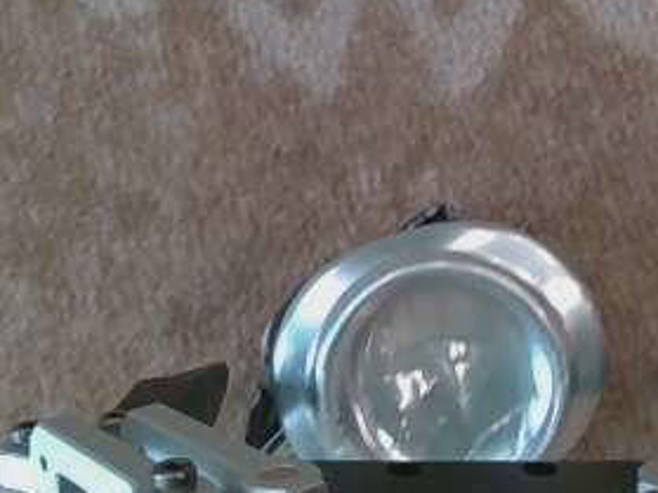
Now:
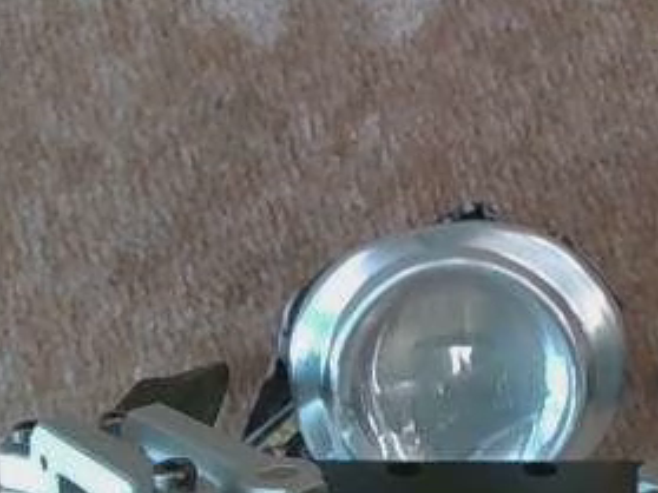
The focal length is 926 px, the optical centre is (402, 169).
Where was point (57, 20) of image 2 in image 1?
[116, 65]
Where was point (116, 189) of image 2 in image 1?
[172, 238]
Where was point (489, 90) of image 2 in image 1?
[548, 149]
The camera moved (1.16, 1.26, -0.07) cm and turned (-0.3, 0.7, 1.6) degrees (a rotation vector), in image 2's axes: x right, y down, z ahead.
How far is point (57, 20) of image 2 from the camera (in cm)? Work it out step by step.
In image 1: (116, 65)
Lens distortion: small
With the camera's turn undone = (116, 65) rotated by (0.3, -0.7, -1.6) degrees = (101, 68)
Shift in y = 68 - 20 = 48 px
Pixels from centre = 68 - 169 = -101 px
Depth = (focal length · move down - pixels from centre · move ahead) / shift = (926 · 1.26 - (-101) · (-0.07)) / 48 = (1166.76 - 7.07) / 48 = 1159.69 / 48 = 24.2 cm
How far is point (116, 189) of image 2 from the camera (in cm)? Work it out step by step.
In image 1: (172, 238)
Lens distortion: small
With the camera's turn undone = (172, 238) rotated by (0.3, -0.7, -1.6) degrees = (162, 240)
Shift in y = 240 - 189 = 51 px
Pixels from centre = 240 - 169 = 71 px
Depth = (focal length · move down - pixels from centre · move ahead) / shift = (926 · 1.26 - 71 · (-0.07)) / 51 = (1166.76 - (-4.97)) / 51 = 1171.73 / 51 = 23.0 cm
